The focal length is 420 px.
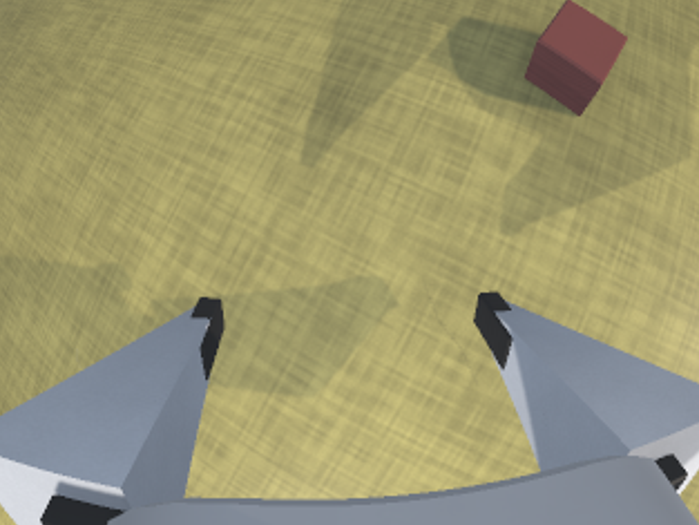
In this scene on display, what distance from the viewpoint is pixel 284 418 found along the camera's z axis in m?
0.142

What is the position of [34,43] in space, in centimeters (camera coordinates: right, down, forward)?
(-20.7, -13.7, 19.6)

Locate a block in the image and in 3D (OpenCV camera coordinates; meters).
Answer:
[575, 56], at (0.075, -0.064, 0.112)

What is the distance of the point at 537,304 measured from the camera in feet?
0.433

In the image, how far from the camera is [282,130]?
0.155 metres

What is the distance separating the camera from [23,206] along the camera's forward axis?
0.580 ft

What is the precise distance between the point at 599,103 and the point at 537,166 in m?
0.039

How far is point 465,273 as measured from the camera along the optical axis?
0.137m

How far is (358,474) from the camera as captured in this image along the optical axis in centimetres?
13.5

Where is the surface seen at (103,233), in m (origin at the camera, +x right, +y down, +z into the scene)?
(-0.108, -0.010, 0.164)

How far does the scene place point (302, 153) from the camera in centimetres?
15.2

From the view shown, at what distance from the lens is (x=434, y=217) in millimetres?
141

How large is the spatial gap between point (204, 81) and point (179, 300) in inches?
3.70

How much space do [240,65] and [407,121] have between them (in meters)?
0.077
